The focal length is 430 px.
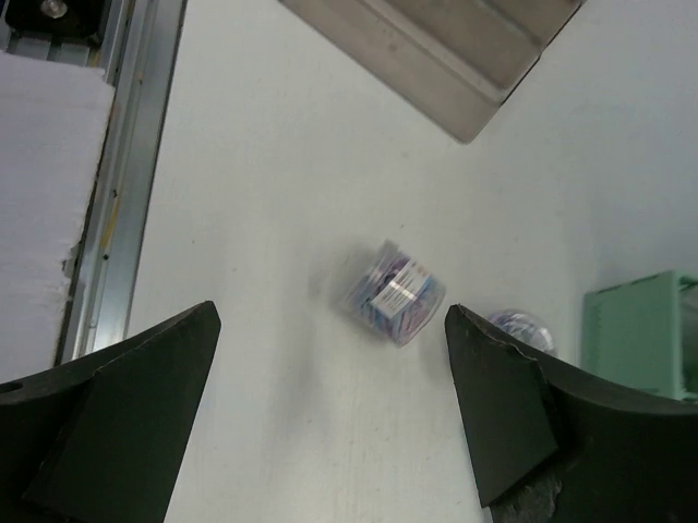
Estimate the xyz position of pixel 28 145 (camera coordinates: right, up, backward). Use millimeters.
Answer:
(-244, 93, -321)

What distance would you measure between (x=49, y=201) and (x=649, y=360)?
1.450ft

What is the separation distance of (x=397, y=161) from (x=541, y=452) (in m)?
0.320

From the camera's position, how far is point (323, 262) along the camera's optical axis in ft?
1.111

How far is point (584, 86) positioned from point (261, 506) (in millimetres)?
481

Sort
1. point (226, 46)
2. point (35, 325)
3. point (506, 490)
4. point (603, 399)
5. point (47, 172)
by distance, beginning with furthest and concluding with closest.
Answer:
point (226, 46) > point (47, 172) > point (35, 325) > point (506, 490) > point (603, 399)

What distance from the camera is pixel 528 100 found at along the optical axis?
415 mm

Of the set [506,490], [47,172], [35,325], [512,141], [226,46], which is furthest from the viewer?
[512,141]

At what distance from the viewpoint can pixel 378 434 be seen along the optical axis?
1.025 feet

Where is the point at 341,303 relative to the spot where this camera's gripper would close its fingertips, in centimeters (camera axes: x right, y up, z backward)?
(0.0, -1.1, -18.3)

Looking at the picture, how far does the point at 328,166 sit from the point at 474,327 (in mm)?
266

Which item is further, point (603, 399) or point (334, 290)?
point (334, 290)

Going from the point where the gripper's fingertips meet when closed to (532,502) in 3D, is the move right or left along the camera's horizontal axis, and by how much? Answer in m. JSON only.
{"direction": "right", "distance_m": 0.043}

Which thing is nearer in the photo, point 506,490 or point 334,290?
point 506,490

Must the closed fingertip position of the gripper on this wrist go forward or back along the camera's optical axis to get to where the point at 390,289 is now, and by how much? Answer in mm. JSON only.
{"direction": "forward", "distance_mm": 133}

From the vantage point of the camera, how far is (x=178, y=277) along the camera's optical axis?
317 mm

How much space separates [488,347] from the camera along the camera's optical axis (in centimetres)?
10.8

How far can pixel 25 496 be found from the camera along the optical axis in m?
0.065

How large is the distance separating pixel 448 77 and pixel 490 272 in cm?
16.4

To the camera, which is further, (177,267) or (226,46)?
(226,46)

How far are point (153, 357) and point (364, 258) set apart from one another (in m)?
0.252

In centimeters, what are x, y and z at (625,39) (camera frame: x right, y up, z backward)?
(30.0, 24.8, -45.9)

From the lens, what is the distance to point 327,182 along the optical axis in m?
0.357

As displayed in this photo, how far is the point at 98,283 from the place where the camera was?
0.315 metres

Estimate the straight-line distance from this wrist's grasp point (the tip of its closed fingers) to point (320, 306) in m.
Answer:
0.181

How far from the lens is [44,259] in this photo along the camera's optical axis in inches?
11.85

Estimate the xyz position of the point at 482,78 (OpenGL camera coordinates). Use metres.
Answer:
(0.129, 0.183, -0.411)
